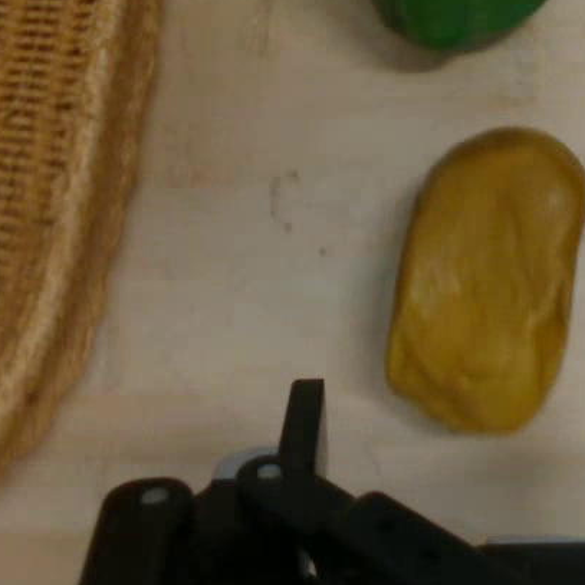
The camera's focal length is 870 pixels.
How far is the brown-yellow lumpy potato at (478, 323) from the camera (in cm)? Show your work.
Physical size ≈ 9.6 cm
Edge pixels: (461, 431), (511, 128)
Size in pixels = √((511 - 461)² + (431 - 128)²) = 307 px
Depth = focal length · physical size / size in pixels = 870 · 9.6 / 307 = 27.2 cm
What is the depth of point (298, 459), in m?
0.143
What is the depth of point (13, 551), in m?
0.316
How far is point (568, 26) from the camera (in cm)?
31.8
